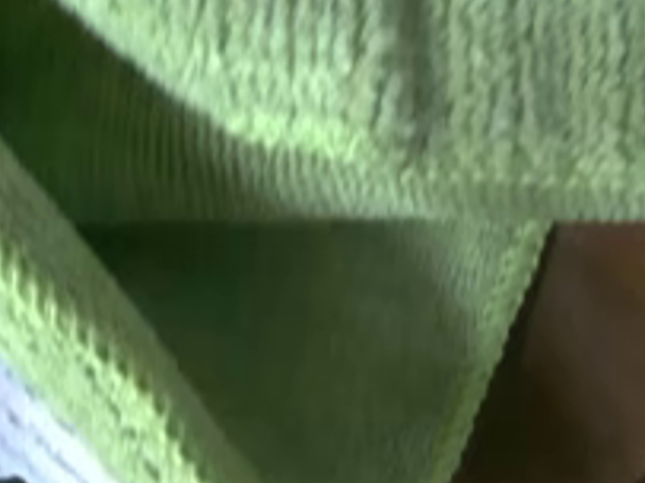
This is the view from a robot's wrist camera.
Depth to the spot at column 427, row 414, please. (Unit: mm)
140 mm
distance from the spot at column 633, row 243 to the spot at column 608, row 103 in mm?
38 mm
Identify whichever of the spot at column 608, row 103 and the spot at column 633, row 243 lies farther from the camera.
the spot at column 633, row 243
I want to know how far the spot at column 554, row 421 is from the spot at column 541, row 357. (Unit: mm)
10 mm
Estimate how far from the lens the spot at column 509, row 411 is. (Unit: mm)
154 mm
Distance between the spot at column 239, row 268 and the spot at column 509, row 411 please
(Unit: mm)
46 mm
quick q: the spot at column 541, row 357 under 290 mm from the cam?
yes
Are the camera and the spot at column 554, row 421 separated by more than 300 mm?
no
